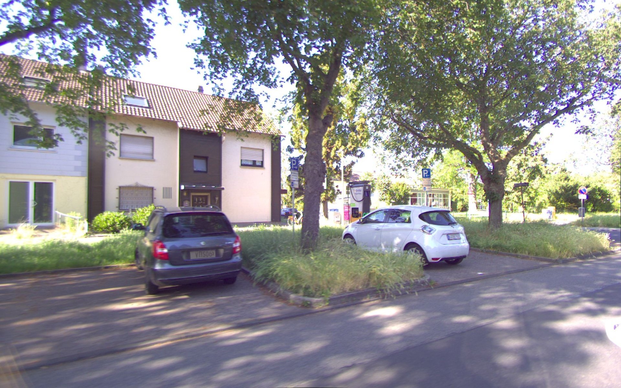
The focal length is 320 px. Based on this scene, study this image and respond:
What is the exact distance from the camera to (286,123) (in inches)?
526

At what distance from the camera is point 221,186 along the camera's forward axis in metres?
20.4

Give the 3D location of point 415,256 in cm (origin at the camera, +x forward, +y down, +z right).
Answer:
(648, 117, 208)

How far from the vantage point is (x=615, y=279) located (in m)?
6.52

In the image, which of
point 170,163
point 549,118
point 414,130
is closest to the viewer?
point 549,118

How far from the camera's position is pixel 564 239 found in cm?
987

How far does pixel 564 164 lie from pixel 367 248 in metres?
27.4

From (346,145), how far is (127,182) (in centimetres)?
1395

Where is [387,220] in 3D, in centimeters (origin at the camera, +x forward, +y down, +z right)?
(876, 63, 205)

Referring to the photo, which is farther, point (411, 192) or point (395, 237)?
point (411, 192)

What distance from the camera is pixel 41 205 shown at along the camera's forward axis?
66.2ft

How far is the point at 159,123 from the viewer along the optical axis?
65.1 feet

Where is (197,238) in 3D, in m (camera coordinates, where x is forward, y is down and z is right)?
(5.37, 0.69, -1.94)

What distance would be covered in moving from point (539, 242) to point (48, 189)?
2630cm

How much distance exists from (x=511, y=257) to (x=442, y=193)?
55973 millimetres

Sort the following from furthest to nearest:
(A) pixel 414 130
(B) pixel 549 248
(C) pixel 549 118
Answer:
1. (A) pixel 414 130
2. (C) pixel 549 118
3. (B) pixel 549 248

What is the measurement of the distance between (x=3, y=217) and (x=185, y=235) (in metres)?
16.9

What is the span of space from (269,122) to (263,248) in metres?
6.50

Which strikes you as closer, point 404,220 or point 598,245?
point 404,220

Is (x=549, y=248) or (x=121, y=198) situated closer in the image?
(x=549, y=248)

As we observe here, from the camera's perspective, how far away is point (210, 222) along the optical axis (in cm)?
562

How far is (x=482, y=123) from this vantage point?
1314 centimetres

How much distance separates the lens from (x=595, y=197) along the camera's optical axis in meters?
42.1
